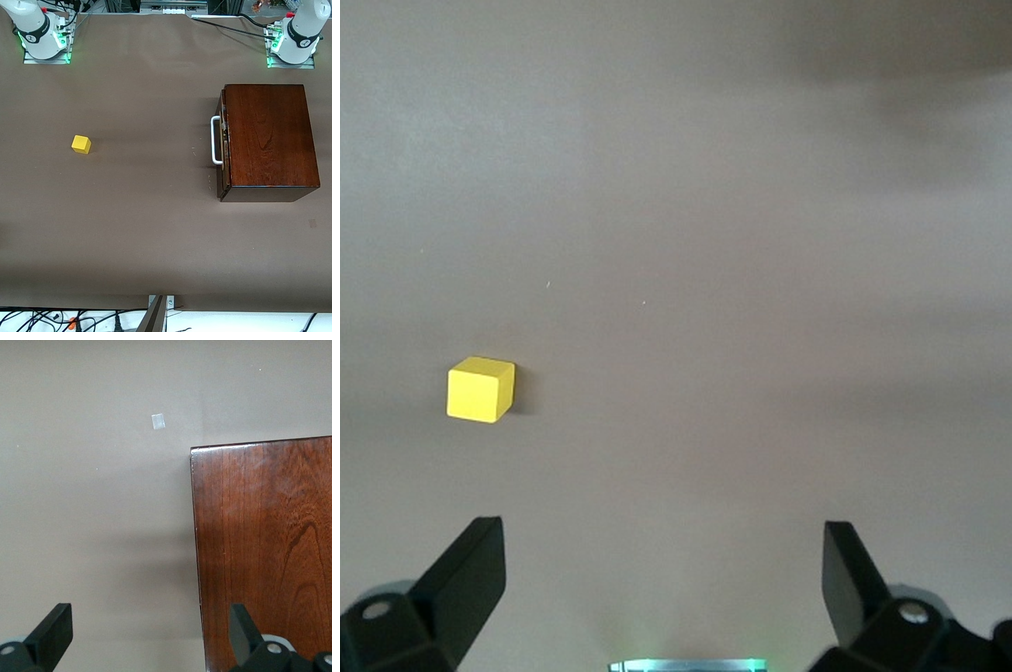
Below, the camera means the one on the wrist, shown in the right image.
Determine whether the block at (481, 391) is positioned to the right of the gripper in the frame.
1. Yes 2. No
2.

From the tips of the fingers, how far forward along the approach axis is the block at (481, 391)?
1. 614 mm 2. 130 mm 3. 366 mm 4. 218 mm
3.

